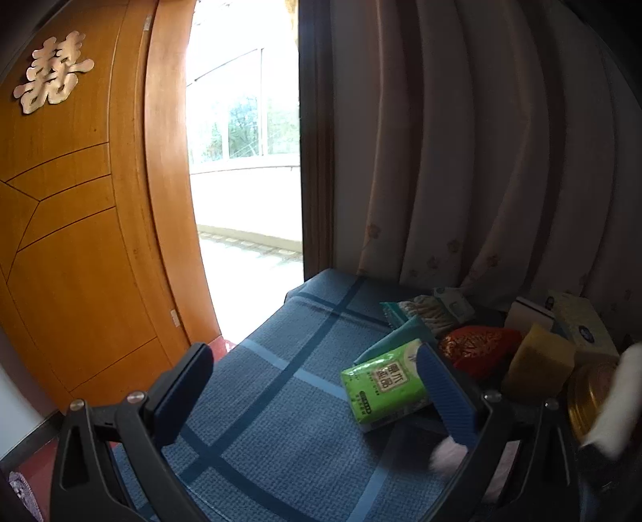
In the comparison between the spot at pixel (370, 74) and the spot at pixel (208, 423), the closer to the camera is the spot at pixel (208, 423).
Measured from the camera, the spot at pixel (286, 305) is 29 centimetres away.
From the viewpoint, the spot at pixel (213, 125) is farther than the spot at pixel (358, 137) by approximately 191 centimetres.
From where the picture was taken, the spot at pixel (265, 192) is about 222 centimetres away.
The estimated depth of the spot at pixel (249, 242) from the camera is 253 centimetres.
